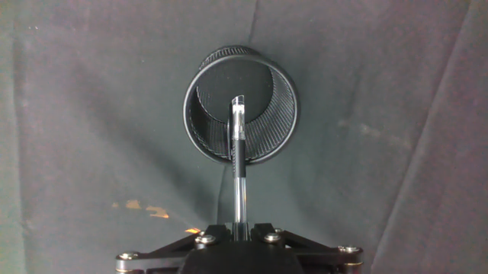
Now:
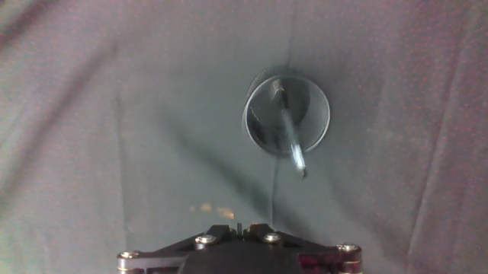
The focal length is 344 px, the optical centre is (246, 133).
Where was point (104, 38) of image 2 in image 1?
out of view
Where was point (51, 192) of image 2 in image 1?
out of view
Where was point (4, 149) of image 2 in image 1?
out of view
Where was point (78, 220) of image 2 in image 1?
out of view
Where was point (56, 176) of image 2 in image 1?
out of view
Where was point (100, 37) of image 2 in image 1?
out of view
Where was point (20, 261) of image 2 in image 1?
out of view
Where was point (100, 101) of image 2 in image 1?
out of view
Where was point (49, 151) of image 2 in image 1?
out of view
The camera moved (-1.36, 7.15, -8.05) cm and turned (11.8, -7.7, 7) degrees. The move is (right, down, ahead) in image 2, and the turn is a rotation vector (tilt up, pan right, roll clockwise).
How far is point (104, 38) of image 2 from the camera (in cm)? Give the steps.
Match in image 1: out of view, so can't triangulate
Depth by eye: about 42.5 cm
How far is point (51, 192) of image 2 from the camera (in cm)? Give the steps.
Match in image 1: out of view, so can't triangulate
Depth by eye: about 45.1 cm
